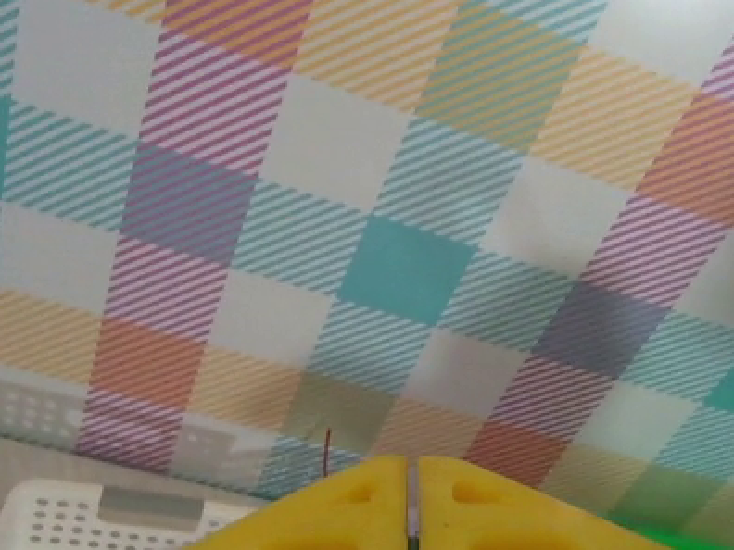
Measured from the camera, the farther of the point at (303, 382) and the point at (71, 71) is the point at (303, 382).
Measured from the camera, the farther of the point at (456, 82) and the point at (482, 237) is the point at (482, 237).
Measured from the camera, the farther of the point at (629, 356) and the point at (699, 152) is the point at (629, 356).
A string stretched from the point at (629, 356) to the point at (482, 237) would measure 18.3 centimetres.
